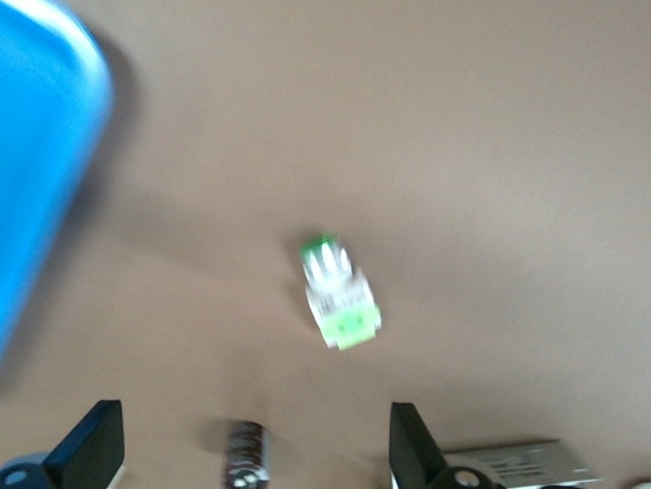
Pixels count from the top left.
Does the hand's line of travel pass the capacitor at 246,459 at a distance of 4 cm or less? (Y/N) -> N
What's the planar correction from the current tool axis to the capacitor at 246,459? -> Shift 1.4 cm to the left and 7.4 cm down.
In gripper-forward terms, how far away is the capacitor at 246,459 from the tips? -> Close to 11.2 cm.
